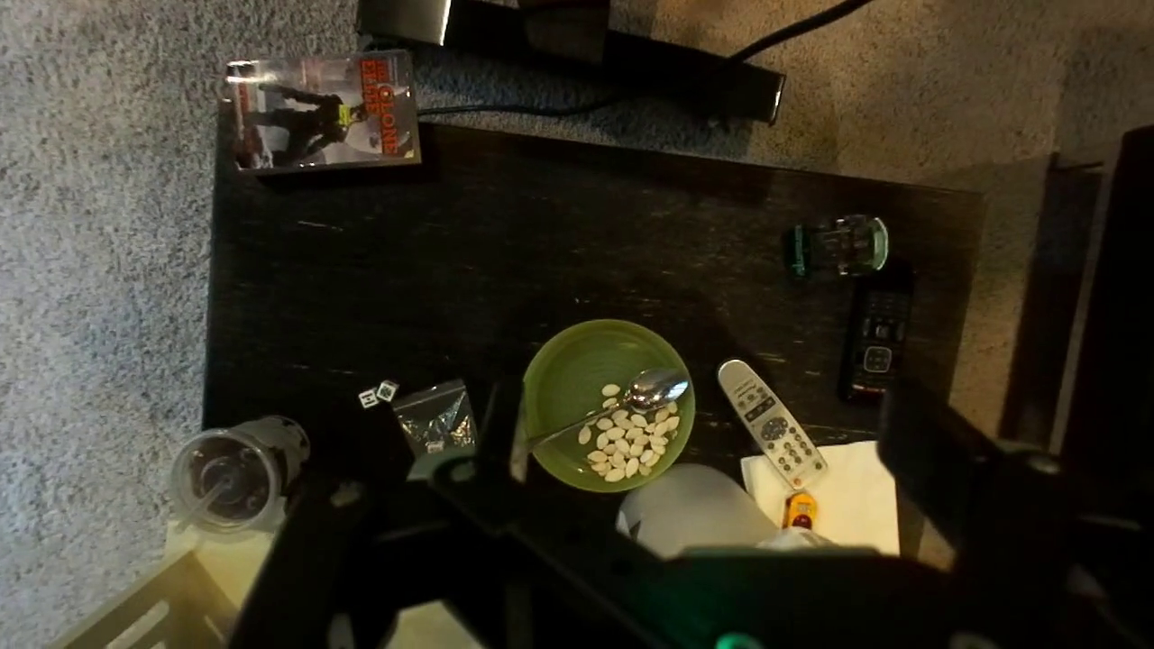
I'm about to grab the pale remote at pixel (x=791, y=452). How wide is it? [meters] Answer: roughly 0.045 m
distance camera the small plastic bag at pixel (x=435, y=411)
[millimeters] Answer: 704 mm or so.
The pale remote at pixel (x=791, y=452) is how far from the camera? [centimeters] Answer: Depth: 70.0 cm.
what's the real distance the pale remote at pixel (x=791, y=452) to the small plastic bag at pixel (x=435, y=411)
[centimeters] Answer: Around 38.0 cm.
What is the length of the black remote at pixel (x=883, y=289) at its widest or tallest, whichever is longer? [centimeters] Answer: Roughly 15.0 cm at its longest.
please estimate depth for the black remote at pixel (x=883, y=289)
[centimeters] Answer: Maybe 67.9 cm.
